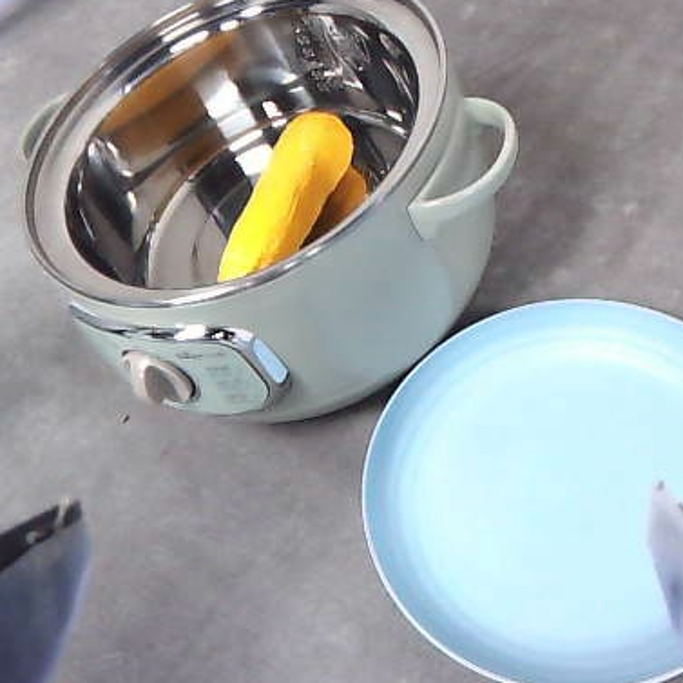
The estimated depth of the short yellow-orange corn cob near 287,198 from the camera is 461 millimeters.
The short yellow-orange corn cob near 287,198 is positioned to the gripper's left.
